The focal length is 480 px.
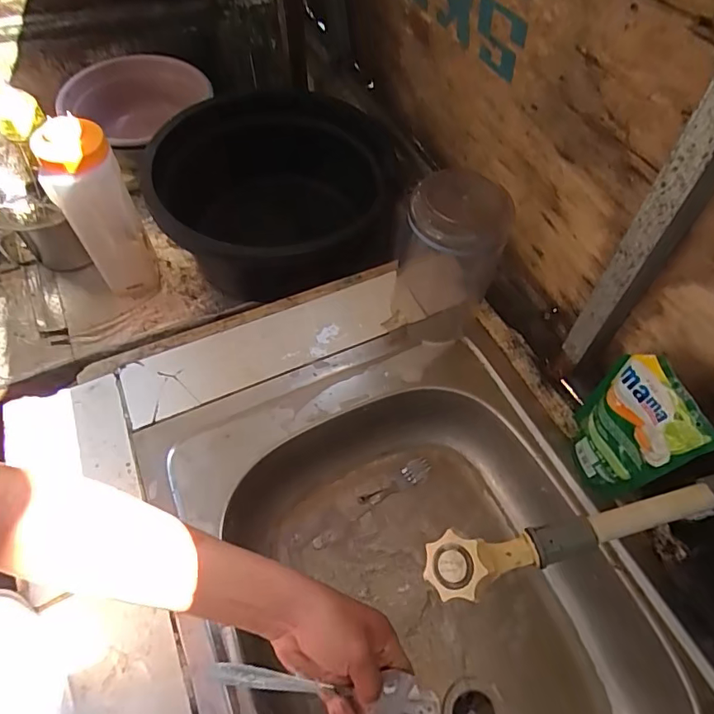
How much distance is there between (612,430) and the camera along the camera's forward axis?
0.512 metres

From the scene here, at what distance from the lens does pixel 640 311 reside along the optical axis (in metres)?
0.493

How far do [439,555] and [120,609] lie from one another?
0.324 m

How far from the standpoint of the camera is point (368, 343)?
644 mm

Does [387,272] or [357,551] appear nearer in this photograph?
[357,551]

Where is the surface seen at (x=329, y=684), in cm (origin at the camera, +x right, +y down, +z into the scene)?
(-2.1, 25.5, 39.2)

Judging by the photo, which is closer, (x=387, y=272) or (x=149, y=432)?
(x=149, y=432)

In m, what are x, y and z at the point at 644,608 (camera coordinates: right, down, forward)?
(0.290, 0.252, 0.497)

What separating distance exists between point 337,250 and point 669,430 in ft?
1.583

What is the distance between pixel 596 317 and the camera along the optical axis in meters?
0.508

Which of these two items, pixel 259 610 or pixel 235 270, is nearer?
pixel 259 610

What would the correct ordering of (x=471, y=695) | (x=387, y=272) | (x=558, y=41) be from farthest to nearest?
(x=387, y=272)
(x=471, y=695)
(x=558, y=41)

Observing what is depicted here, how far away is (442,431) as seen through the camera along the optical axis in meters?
0.653

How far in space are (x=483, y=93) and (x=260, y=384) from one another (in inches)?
18.39

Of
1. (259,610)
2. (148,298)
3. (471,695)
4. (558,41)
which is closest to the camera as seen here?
(259,610)

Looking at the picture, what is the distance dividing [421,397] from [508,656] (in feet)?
1.008

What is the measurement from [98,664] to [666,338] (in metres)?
0.623

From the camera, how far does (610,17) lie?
38.7cm

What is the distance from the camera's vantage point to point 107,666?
45.7 cm

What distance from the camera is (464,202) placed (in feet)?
1.659

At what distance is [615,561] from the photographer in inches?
20.25

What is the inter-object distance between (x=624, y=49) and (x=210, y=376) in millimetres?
544

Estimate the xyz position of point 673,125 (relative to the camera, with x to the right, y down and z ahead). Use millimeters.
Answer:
(258, -190, 379)
